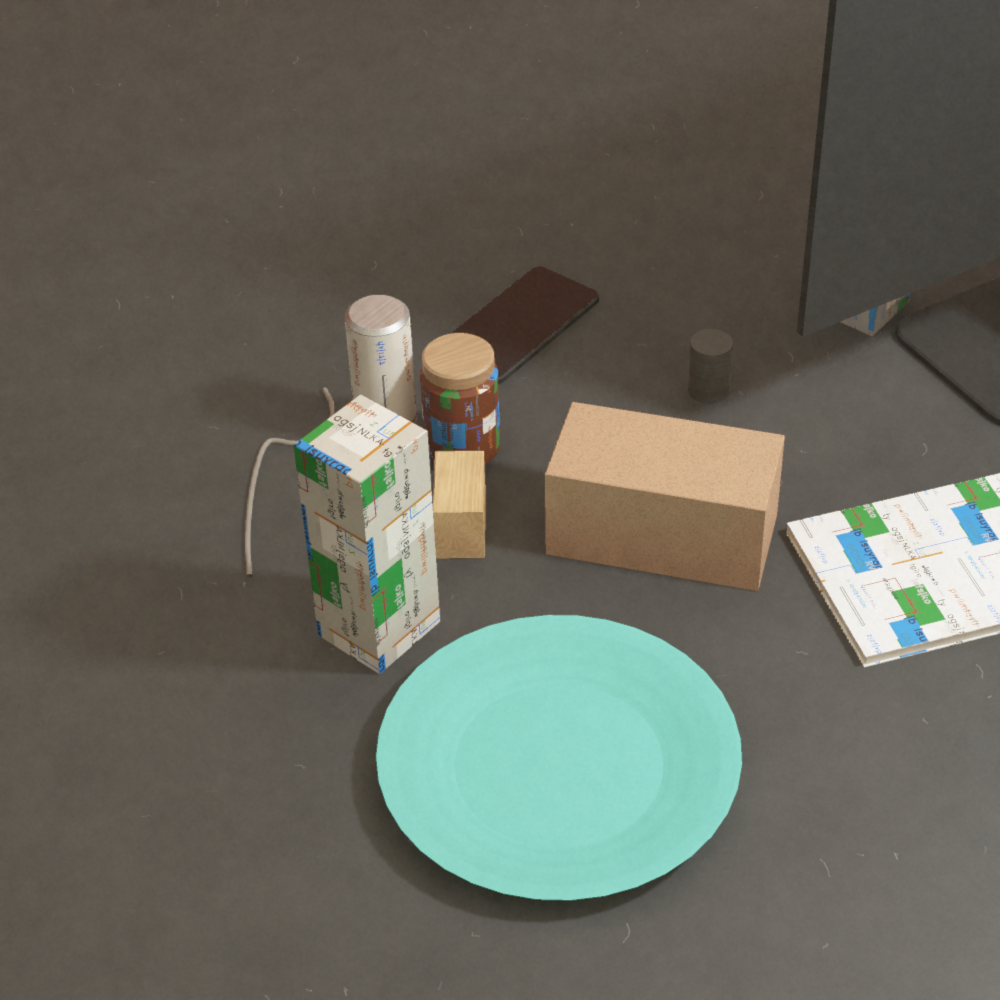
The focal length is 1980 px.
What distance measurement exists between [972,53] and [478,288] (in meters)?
0.54

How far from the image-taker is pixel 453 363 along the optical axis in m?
1.61

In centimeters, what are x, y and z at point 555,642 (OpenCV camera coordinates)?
(4.2, 10.8, 150.8)

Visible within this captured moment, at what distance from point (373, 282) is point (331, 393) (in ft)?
0.54

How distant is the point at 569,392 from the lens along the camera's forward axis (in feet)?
5.72

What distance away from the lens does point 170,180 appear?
6.554 ft

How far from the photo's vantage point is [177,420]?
1.73 metres

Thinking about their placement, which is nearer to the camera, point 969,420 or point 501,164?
point 969,420

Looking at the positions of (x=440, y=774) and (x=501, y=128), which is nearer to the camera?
(x=440, y=774)

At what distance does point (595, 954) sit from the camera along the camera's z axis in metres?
1.32

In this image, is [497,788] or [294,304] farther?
[294,304]

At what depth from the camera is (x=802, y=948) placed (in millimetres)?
1322

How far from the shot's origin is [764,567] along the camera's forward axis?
1581mm

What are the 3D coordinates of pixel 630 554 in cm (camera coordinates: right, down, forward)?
(10.3, 4.3, 157.1)

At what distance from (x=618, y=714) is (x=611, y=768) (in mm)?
51

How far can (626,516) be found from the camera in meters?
1.54

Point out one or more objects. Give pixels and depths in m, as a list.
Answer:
- can (382, 353): 1.613 m

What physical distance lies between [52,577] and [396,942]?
1.491 ft
